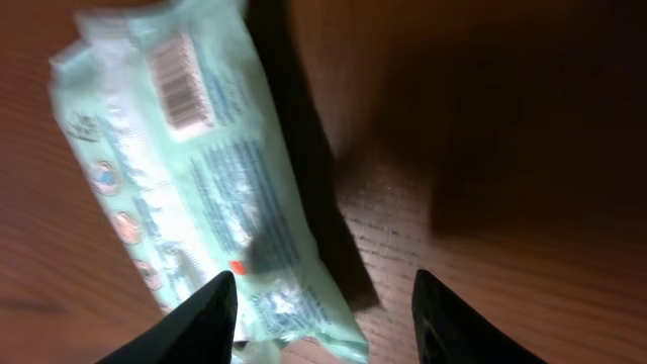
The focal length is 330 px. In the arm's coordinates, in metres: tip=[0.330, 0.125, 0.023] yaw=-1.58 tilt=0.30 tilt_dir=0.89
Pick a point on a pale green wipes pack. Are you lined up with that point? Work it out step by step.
Pale green wipes pack: pixel (165, 110)
Spot straight below the gripper: (341, 250)
Error right in the image ≈ -0.049 m
Error up in the image ≈ 0.054 m
Image right, in the arm's axes = (cos(yaw), sin(yaw)) = (cos(-1.58), sin(-1.58)) = (-0.009, -1.000)
Image up, in the arm's axes = (-sin(yaw), cos(yaw)) = (1.000, -0.009)
Move = error right * image right + error up * image up = -0.049 * (-0.009, -1.000) + 0.054 * (1.000, -0.009) = (0.054, 0.049) m
Target = tip + move = (0.330, 0.125) + (0.054, 0.049) = (0.384, 0.174) m
Length of the move = sqrt(0.054^2 + 0.049^2) = 0.073 m
Lined up (within 0.02 m)? 0.073 >= 0.02, so no
